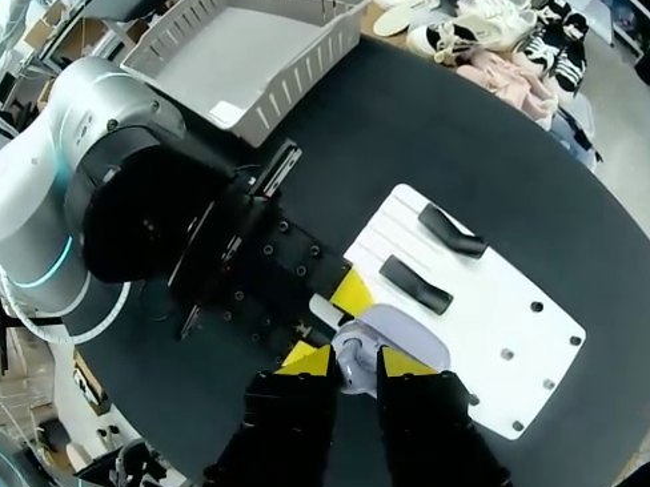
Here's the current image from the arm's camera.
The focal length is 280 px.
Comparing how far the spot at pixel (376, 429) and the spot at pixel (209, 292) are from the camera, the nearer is the spot at pixel (209, 292).
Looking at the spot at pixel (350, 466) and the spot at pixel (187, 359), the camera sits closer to the spot at pixel (350, 466).
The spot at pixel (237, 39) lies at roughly 0.363 m from the camera.
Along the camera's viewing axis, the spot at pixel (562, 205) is 0.249 m out.
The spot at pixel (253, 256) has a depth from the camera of 0.144 m.
